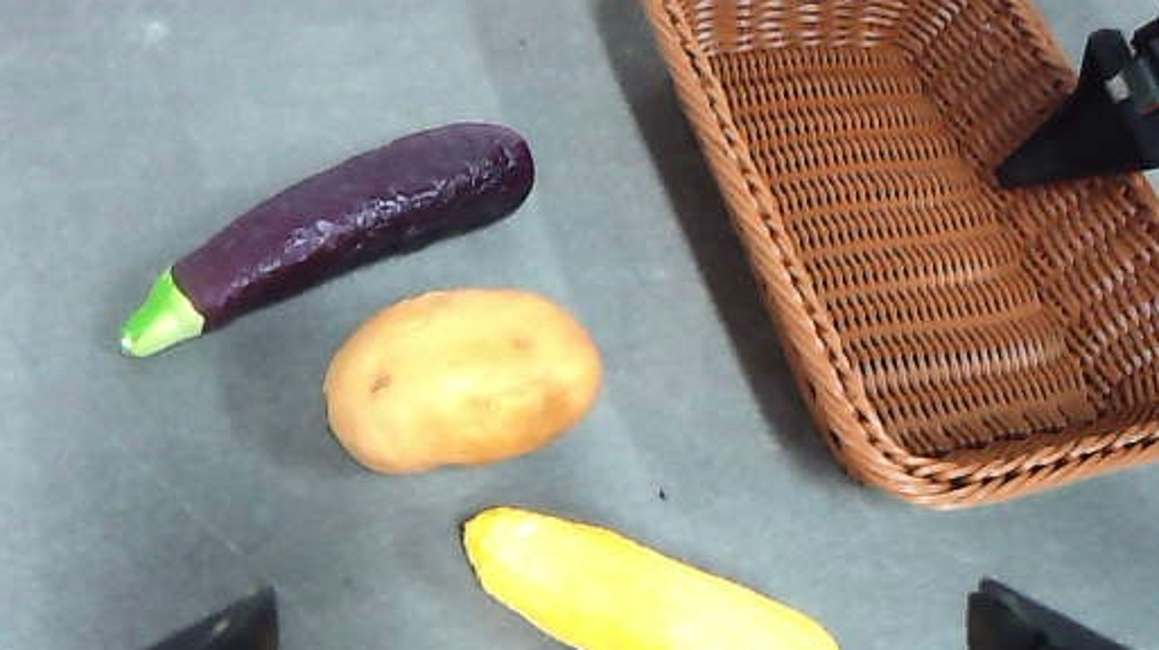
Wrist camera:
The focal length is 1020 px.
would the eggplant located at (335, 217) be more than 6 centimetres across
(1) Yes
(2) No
2
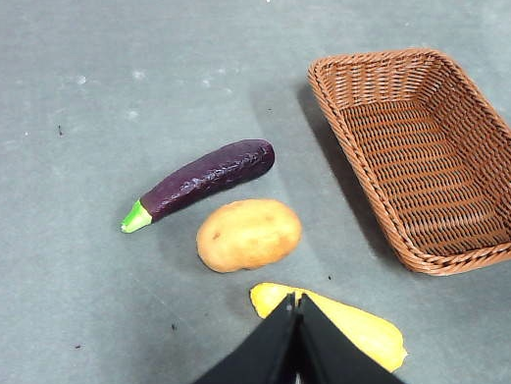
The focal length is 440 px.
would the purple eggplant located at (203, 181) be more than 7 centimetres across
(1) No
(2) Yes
1
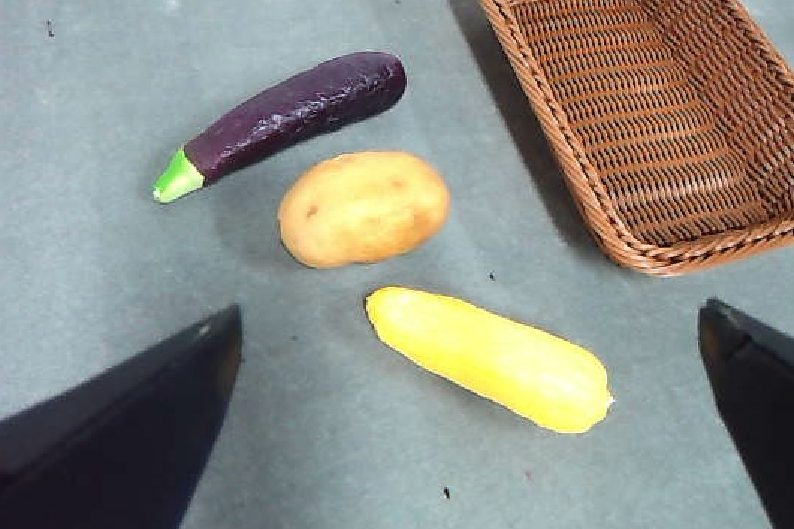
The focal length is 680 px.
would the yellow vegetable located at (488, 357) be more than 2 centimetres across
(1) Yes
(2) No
1
